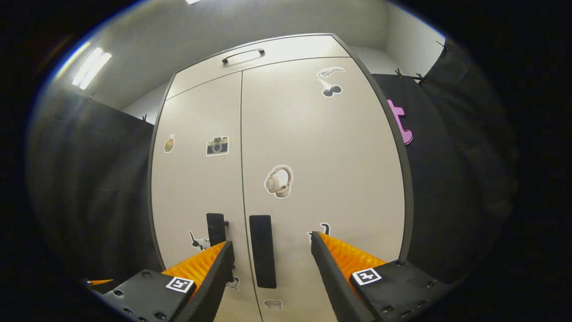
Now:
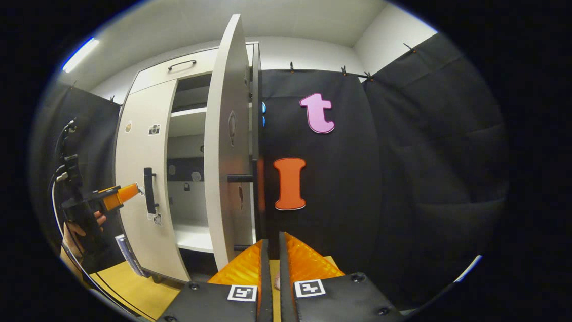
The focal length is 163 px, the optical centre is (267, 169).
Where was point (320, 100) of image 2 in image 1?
[393, 106]
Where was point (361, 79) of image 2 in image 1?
[416, 82]
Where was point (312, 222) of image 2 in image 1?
hidden
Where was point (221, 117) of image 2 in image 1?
moved
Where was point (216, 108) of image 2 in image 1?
moved
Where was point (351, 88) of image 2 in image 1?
[413, 91]
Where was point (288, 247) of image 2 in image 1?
on the gripper
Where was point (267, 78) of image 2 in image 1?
hidden
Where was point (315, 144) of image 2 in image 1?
hidden
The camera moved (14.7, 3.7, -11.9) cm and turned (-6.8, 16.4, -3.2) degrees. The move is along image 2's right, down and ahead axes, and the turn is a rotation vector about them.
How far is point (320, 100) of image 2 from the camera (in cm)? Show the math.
Same point in image 1: (393, 106)
Lens distortion: too large to triangulate
Estimated depth: about 73.1 cm
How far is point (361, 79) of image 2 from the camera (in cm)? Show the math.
Same point in image 1: (416, 82)
Lens distortion: too large to triangulate
Estimated depth: about 73.4 cm
